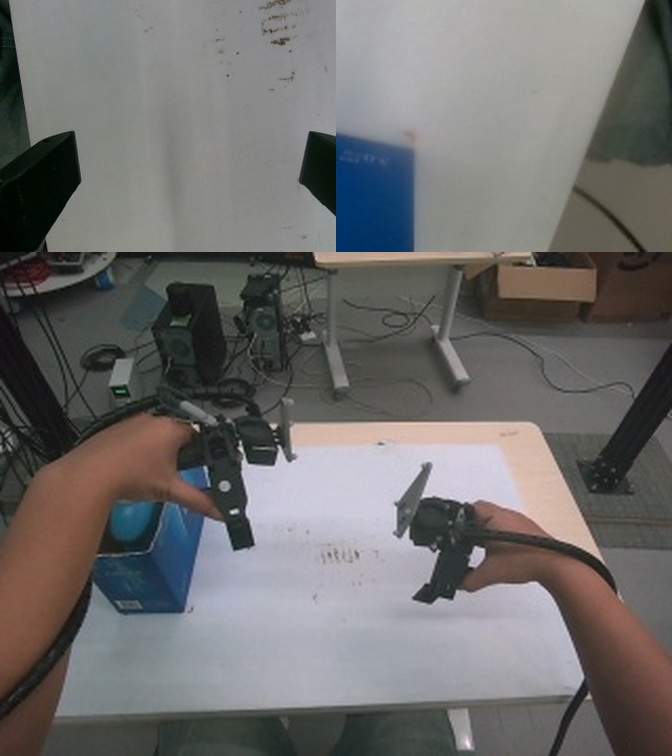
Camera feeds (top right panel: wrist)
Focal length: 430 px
### What's farther from the viewpoint: point x=579, y=98 or the blue box at pixel x=348, y=243?
Point x=579, y=98.

### How far into the scene is point x=540, y=174, counting from the camera (cm)?
Point x=540, y=174 sits about 36.1 cm away.

### Is it point x=450, y=24 or point x=489, y=223 that's farther from the camera?
Point x=489, y=223 is further.

### What's the depth to point x=360, y=96 (cm)?
I'd say 30.3 cm.

### From the camera, how far is point x=370, y=6 (cm)?
Point x=370, y=6 sits about 27.9 cm away.

### How far is the blue box at pixel x=348, y=243 to point x=360, y=96 (cm)?
Roughly 12.0 cm.

### How much distance separates the camera from point x=416, y=250 (cm)?
Close to 36.8 cm.

### Can you estimate how far point x=450, y=24 is from point x=416, y=250 (cm)?
Close to 19.6 cm.

